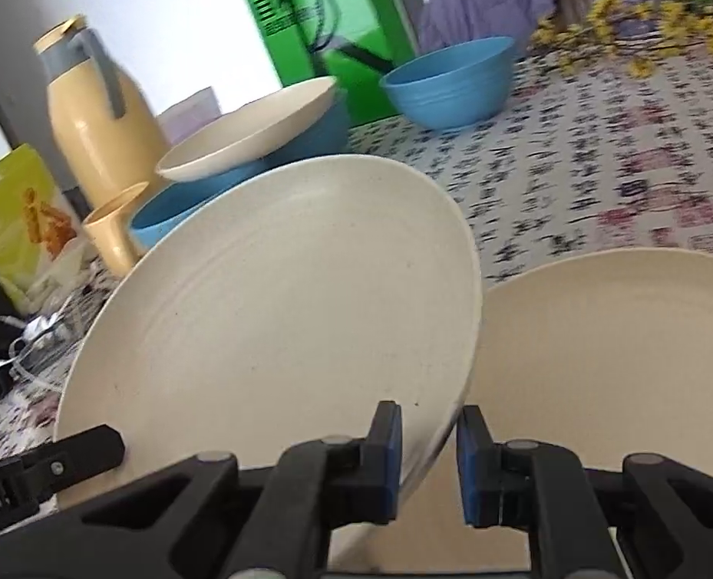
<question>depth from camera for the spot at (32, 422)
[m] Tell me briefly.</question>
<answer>Depth: 0.423 metres.</answer>
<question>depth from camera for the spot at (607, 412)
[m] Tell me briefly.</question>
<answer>Depth: 0.218 metres.</answer>
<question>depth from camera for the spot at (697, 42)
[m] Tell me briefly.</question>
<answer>Depth: 0.554 metres.</answer>
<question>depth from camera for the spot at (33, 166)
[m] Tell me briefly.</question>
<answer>Depth: 0.762 metres.</answer>
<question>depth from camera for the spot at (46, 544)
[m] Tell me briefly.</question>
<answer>Depth: 0.059 metres.</answer>
